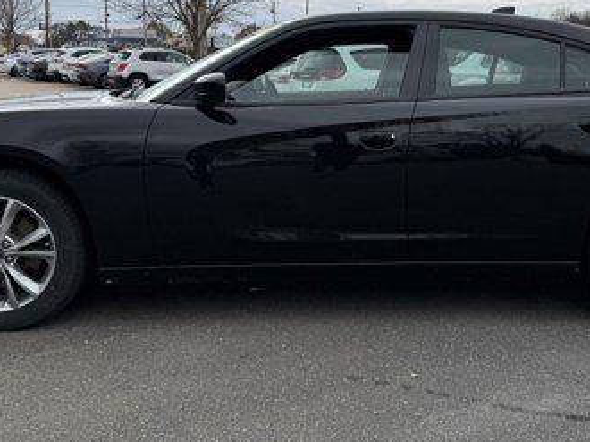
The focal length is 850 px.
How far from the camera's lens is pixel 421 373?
3.69 meters

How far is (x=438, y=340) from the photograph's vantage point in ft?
13.3

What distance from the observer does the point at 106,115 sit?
13.7 ft

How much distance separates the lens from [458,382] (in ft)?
11.8

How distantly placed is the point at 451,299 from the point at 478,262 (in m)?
0.50

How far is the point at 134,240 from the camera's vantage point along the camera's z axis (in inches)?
165

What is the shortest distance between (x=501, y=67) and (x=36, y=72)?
43.0m

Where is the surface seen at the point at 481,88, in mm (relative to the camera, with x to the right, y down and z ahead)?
(936, -662, 4142)

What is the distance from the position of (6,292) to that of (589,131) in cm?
296

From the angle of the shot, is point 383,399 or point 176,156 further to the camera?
point 176,156

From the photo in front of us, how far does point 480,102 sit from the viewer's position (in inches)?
161

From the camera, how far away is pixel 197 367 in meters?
3.80

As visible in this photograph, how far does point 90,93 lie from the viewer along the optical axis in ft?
16.0

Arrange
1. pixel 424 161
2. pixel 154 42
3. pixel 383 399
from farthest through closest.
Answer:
pixel 154 42
pixel 424 161
pixel 383 399

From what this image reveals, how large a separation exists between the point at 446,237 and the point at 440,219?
10 centimetres

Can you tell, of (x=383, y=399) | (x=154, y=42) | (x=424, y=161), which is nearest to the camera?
(x=383, y=399)

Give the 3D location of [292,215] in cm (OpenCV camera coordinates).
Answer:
(-1, -3, 412)

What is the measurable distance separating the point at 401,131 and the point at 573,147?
0.85 metres

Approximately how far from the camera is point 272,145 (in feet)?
13.4

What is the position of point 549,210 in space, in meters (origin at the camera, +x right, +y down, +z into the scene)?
(1.26, -0.05, 4.12)

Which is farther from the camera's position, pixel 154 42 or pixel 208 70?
pixel 154 42

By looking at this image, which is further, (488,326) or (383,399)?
(488,326)

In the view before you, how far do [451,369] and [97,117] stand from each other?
2.06 meters
